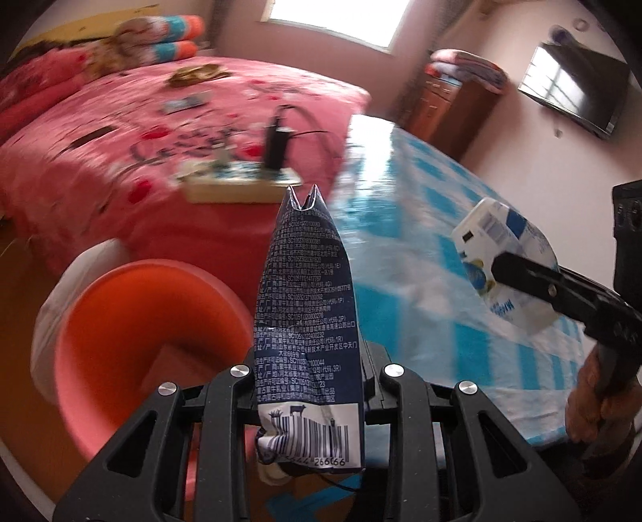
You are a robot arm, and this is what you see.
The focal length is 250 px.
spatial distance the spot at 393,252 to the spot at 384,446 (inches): 5.8
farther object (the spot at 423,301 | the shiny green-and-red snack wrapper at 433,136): not in frame
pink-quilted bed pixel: 133,133
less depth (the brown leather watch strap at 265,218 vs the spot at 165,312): brown leather watch strap not visible
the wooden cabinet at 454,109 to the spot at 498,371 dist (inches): 68.6
